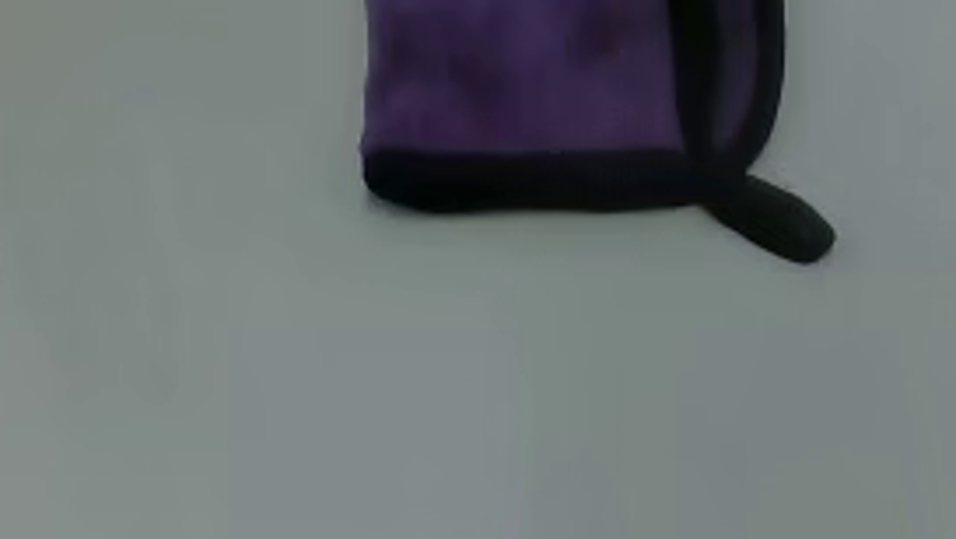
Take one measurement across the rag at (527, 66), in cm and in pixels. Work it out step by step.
Real size ~ 11.5 cm
Opposite edges: (370, 64), (783, 70)
Size in pixels = sqrt((783 - 370)**2 + (70 - 64)**2) = 413 px
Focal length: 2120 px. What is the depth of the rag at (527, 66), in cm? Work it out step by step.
Distance from the camera = focal length * real size / size in pixels = 2120 * 11.5 / 413 = 59.0 cm
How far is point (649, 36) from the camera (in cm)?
59.6
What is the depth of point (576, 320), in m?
0.56
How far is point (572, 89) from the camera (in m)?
0.59
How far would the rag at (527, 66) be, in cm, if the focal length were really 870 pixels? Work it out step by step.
Distance from the camera = focal length * real size / size in pixels = 870 * 11.5 / 413 = 24.2 cm
